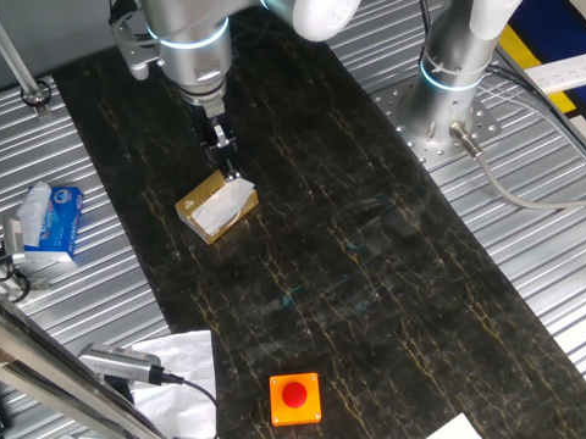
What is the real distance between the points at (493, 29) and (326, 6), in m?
0.46
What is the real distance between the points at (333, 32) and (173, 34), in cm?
18.8
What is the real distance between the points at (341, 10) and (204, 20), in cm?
15.9
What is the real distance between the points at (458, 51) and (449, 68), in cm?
4.5
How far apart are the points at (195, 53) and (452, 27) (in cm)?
49.3
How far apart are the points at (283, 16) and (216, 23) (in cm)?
8.8
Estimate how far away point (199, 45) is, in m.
0.69
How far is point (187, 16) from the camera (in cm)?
63.9
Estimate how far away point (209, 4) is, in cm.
64.1
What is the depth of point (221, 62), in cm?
73.2
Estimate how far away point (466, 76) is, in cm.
104.8
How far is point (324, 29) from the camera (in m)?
0.64
